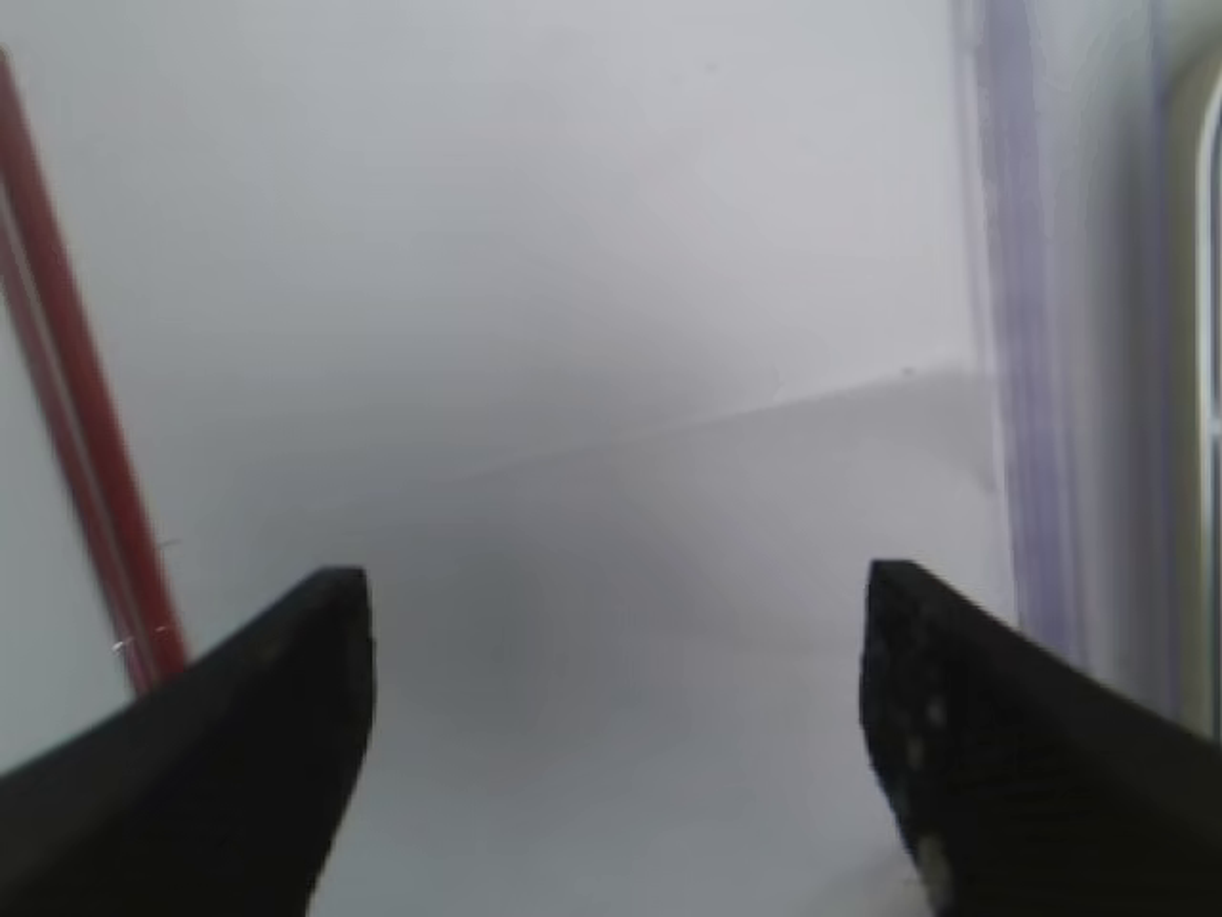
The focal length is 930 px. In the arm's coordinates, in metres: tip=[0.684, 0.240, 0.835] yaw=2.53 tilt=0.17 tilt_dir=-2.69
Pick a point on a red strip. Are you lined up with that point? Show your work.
Red strip: pixel (86, 438)
Where the gripper would land: (590, 500)
Error right in the picture ≈ -0.088 m
Error up in the picture ≈ 0.014 m
Picture right, in the arm's axes = (cos(yaw), sin(yaw)) = (cos(2.53), sin(2.53)) = (-0.819, 0.574)
Picture up, in the arm's axes = (-sin(yaw), cos(yaw)) = (-0.574, -0.819)
Move = error right × picture right + error up × picture up = -0.088 × (-0.819, 0.574) + 0.014 × (-0.574, -0.819) = (0.064, -0.062) m
New position = tip + move = (0.684, 0.240) + (0.064, -0.062) = (0.748, 0.178) m
Distance to move = √(0.064² + (-0.062)²) = 0.089 m
Lined up (within 0.02 m)? 0.089 ≥ 0.02, so no
